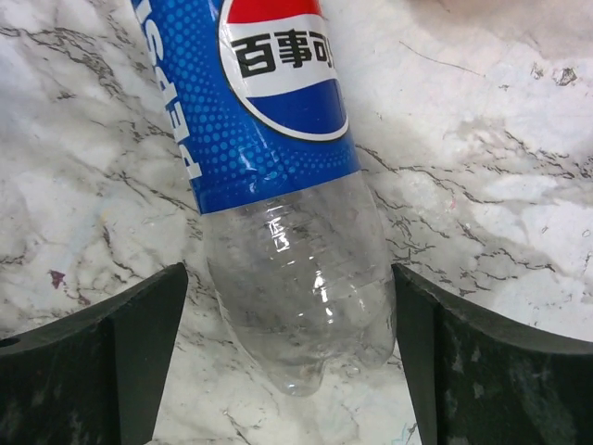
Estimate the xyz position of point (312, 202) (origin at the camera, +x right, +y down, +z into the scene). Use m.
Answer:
(0.004, -0.007, 0.110)

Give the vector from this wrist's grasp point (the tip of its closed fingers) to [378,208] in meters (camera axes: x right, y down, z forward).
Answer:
(0.041, -0.027, 0.012)

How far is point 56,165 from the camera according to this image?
6.38 inches

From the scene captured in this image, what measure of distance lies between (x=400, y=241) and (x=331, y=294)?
62mm

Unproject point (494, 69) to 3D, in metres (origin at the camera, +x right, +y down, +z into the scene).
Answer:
(0.080, -0.064, 0.147)

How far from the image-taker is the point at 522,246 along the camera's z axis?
0.16m

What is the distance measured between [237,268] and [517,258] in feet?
0.42

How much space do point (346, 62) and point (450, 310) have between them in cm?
10.6

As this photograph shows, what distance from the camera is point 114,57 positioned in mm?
151

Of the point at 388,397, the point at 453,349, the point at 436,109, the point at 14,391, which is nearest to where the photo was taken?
the point at 14,391

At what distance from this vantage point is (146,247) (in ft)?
0.56

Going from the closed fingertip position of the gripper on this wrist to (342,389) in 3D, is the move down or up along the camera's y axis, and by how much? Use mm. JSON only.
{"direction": "down", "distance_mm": 63}

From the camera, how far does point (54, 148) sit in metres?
0.16

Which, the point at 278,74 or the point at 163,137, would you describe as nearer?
the point at 278,74

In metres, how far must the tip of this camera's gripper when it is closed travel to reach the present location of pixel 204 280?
0.05

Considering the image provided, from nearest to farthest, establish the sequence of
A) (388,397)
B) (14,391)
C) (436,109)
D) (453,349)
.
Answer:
(14,391)
(453,349)
(436,109)
(388,397)

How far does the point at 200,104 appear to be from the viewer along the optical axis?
0.10 metres

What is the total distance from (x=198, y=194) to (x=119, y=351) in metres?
0.05

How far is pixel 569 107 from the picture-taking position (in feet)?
0.49

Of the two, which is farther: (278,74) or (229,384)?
(229,384)

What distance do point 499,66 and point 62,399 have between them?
180 mm

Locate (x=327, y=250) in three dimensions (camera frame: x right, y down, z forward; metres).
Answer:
(0.009, 0.008, 0.115)

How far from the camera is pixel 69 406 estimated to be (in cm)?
7.6

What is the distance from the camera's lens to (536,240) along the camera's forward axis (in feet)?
0.53

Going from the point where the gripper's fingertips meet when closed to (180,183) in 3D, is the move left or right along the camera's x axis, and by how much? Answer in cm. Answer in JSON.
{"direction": "left", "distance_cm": 4.7}

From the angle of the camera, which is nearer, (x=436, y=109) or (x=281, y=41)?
(x=281, y=41)

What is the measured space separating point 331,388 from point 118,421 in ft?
0.37
